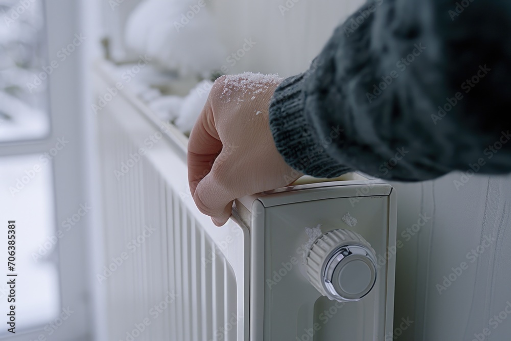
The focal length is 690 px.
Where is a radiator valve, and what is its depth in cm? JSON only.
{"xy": [342, 265], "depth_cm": 38.0}
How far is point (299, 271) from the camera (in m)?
0.416
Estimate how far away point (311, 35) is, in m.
0.523
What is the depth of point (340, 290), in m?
0.382
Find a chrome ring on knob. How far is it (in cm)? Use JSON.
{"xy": [341, 265], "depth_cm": 38.0}
